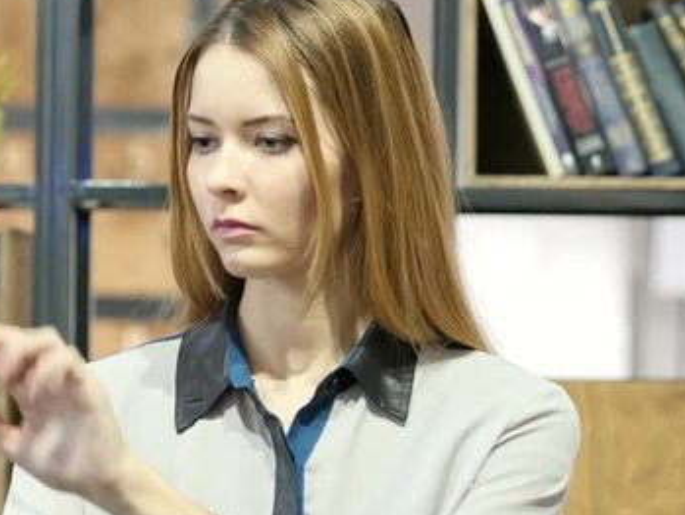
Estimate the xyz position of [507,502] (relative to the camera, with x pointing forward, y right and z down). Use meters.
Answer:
(1.55, 0.13, 0.20)

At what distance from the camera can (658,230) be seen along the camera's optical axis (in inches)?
222

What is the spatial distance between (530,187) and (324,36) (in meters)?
0.93

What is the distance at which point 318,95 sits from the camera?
5.19ft

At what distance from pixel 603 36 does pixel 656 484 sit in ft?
1.95

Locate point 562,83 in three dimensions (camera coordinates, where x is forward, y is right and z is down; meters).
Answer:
(2.50, 0.29, -0.23)

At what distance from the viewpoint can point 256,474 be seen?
1625 millimetres

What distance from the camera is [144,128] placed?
223 inches

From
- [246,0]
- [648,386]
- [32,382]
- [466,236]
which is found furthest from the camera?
[466,236]

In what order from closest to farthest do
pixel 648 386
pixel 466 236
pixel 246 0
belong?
pixel 246 0, pixel 648 386, pixel 466 236

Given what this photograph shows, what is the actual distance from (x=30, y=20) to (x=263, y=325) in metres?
4.04

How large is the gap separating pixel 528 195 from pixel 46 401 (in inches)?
53.9

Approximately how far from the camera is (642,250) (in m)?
5.60

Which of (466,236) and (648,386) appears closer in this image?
(648,386)

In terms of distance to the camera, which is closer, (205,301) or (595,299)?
(205,301)

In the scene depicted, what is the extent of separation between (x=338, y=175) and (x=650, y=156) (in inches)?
38.8

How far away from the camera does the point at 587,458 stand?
8.14 ft

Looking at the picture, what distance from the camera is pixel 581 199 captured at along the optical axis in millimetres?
2477

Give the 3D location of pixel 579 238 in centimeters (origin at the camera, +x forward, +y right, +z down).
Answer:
(550, 69, -5)

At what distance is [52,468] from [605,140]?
1436 mm

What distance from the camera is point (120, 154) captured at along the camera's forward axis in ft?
18.6

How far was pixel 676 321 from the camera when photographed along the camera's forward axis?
18.6 ft
